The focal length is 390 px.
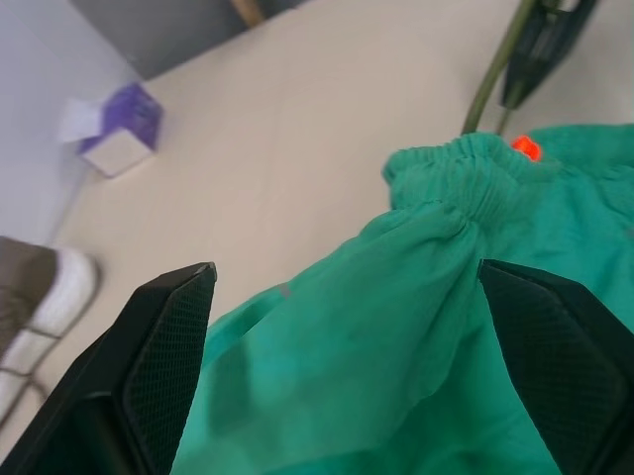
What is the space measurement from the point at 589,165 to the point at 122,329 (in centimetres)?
26.4

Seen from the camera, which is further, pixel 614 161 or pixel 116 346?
pixel 614 161

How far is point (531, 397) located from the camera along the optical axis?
80mm

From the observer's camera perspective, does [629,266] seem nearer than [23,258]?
Yes

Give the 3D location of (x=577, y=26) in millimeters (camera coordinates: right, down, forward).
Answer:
(138, -113, 204)

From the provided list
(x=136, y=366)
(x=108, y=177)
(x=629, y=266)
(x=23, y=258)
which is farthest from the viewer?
(x=108, y=177)

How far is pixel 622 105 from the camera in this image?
10.06 inches

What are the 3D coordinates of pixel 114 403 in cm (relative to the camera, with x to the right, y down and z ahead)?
(-2.9, 2.4, 5.6)

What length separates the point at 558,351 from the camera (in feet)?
0.23

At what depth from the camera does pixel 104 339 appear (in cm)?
6.4

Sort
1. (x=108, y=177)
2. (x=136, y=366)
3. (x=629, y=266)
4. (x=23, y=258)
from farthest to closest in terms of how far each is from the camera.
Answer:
(x=108, y=177) > (x=23, y=258) > (x=629, y=266) > (x=136, y=366)

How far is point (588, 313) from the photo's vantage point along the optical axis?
2.66 inches

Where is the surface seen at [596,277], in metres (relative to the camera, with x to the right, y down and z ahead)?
(0.149, 0.020, 0.205)

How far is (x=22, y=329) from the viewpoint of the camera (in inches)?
16.02

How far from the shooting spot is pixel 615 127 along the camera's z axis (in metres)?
0.23

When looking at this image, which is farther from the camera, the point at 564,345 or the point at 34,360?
the point at 34,360

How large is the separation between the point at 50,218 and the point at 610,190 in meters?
0.68

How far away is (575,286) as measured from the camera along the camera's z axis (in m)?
0.07

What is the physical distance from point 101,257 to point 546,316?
20.16 inches

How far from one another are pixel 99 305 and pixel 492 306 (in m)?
0.44

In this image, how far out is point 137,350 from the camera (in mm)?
63
